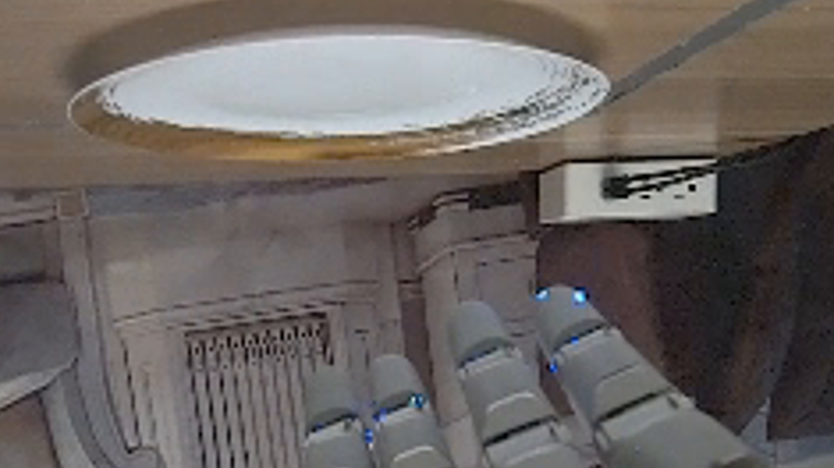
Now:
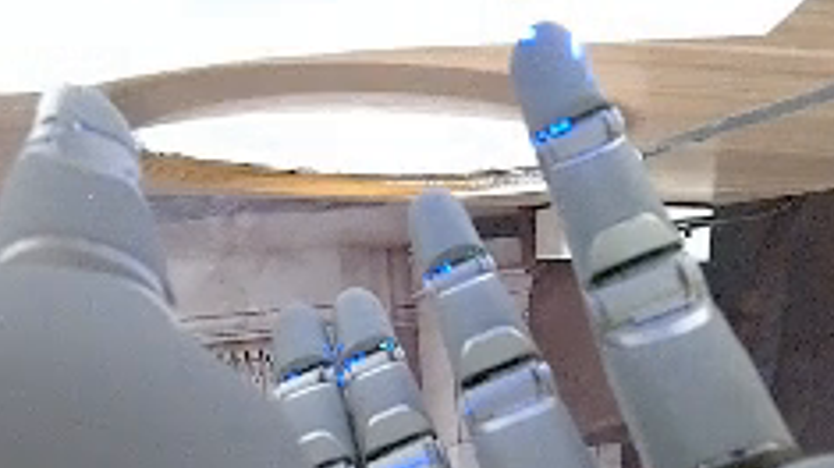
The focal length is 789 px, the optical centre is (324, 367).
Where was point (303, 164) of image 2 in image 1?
[288, 128]
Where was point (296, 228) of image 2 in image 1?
[299, 209]
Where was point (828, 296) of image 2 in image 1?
out of view
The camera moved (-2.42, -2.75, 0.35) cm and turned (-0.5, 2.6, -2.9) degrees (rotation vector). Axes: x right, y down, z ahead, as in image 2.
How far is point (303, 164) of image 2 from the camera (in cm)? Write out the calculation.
Match in image 1: (288, 128)
Lens distortion: small, but non-square pixels can throw off triangulation
Estimated depth ~ 47.3 cm
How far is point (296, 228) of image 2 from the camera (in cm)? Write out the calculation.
Match in image 1: (299, 209)
Lens distortion: small, but non-square pixels can throw off triangulation
Estimated depth ~ 74.9 cm
